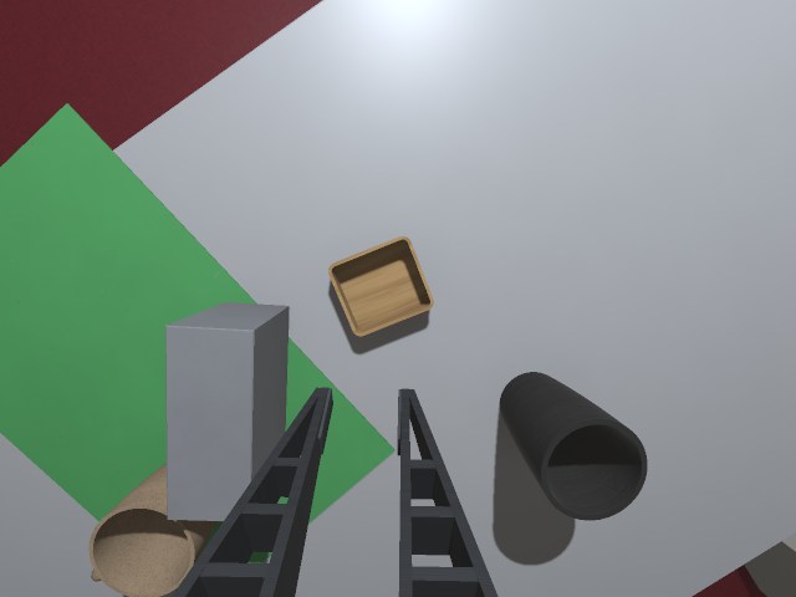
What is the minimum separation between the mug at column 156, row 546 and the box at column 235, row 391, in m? 0.013
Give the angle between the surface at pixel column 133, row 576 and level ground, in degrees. 89
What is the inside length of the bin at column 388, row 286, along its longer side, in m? 0.071
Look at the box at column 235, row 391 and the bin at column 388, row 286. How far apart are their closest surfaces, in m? 0.049
